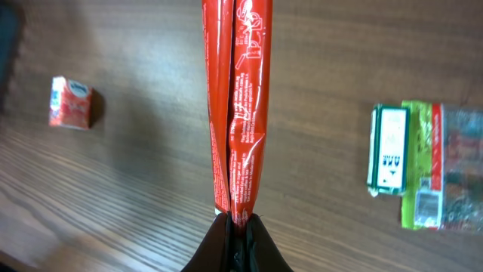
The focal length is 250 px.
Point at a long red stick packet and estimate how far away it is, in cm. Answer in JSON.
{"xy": [238, 94], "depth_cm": 8.3}
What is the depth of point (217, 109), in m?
0.09
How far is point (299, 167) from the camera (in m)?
0.31
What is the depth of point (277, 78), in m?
0.33
